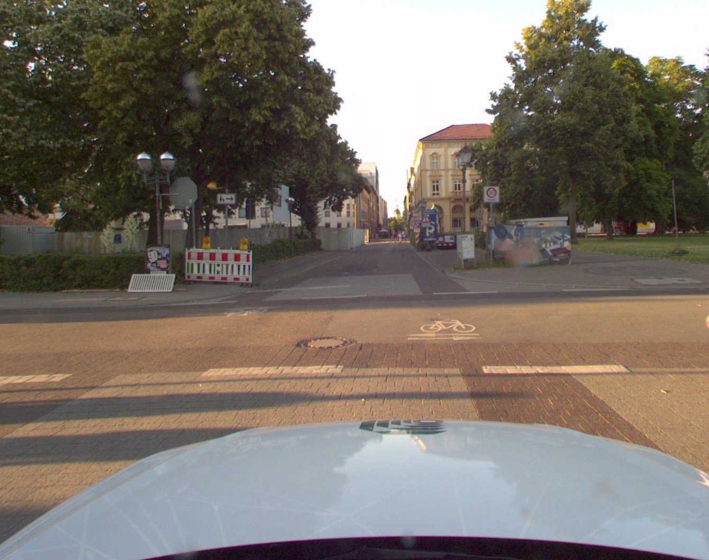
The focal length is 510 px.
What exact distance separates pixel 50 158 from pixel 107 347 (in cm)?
1300

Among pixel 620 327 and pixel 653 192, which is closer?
pixel 620 327

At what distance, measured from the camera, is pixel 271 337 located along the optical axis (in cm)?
717

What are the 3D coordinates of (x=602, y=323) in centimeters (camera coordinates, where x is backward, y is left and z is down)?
(-720, -358, 61)

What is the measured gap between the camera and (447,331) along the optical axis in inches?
279

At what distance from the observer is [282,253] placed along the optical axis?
1195 inches

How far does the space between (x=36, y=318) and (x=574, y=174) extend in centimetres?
2941

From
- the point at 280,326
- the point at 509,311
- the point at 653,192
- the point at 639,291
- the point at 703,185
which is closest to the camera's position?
the point at 280,326

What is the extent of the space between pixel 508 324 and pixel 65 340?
634 centimetres

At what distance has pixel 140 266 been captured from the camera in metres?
15.2

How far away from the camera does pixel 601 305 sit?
8.54 meters

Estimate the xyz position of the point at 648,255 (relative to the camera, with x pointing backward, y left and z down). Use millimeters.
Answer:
(-19236, -11583, -921)

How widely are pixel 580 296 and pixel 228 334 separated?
6647 millimetres

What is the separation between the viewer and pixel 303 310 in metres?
9.42

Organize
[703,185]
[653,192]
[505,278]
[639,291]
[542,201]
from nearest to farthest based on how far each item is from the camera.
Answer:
1. [639,291]
2. [505,278]
3. [653,192]
4. [703,185]
5. [542,201]

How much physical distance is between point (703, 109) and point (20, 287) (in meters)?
23.4

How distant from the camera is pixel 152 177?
1482 centimetres

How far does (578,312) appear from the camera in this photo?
806 cm

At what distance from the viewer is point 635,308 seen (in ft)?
26.8

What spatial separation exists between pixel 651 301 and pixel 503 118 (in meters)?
23.8

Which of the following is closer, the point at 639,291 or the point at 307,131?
the point at 639,291

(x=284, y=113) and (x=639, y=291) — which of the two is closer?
(x=639, y=291)

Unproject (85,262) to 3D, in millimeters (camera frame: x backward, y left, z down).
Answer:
(-14925, 7367, -534)
